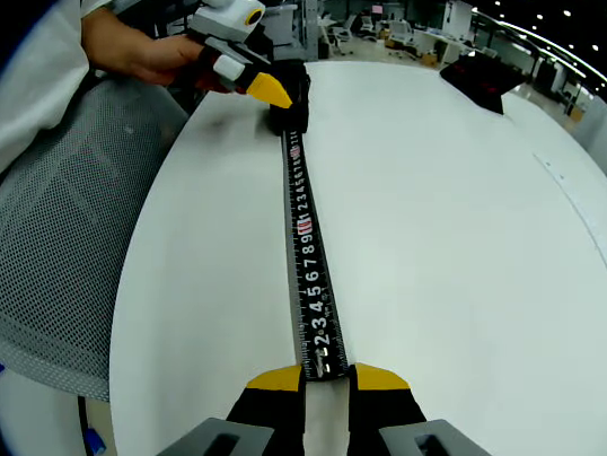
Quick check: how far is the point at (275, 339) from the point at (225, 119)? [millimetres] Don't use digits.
Three hundred eleven millimetres

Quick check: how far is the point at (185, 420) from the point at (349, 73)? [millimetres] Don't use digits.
Five hundred seventy millimetres

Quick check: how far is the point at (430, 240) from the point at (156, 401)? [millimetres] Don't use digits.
Two hundred thirty-nine millimetres

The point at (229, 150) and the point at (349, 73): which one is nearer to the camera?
The point at (229, 150)

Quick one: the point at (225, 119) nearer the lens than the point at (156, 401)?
No

